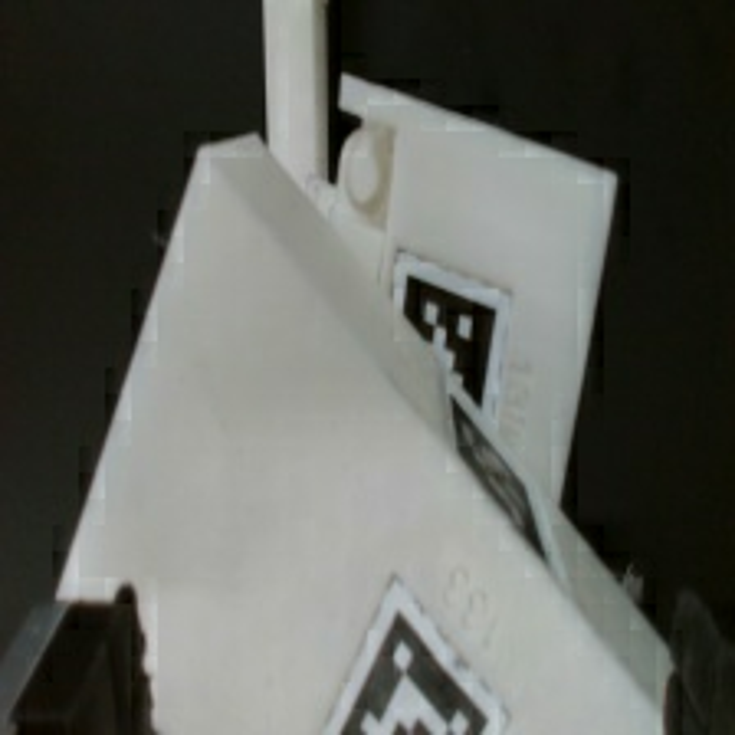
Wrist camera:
How far away does the cabinet at [296, 461] sit from the point where this was shot (cm)? Return JSON. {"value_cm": 8.4}
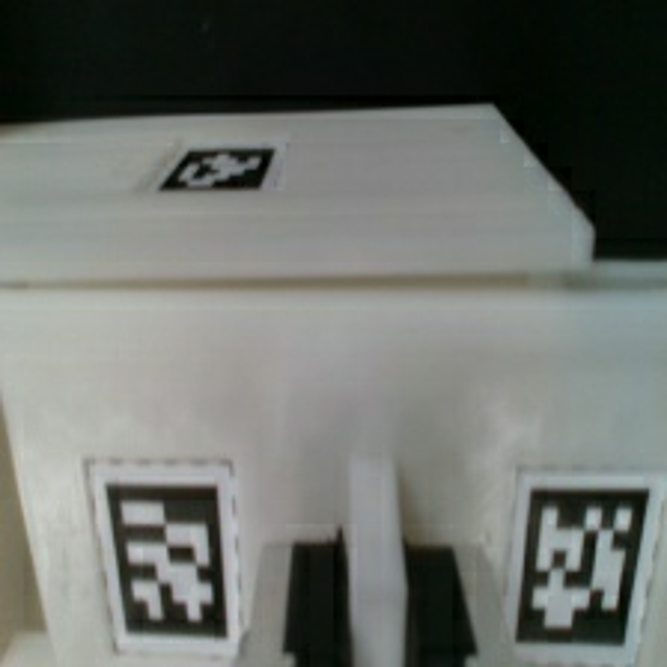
How far away does pixel [352, 28] sit from the point where this was shot (cm)? Return JSON. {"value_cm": 11.7}
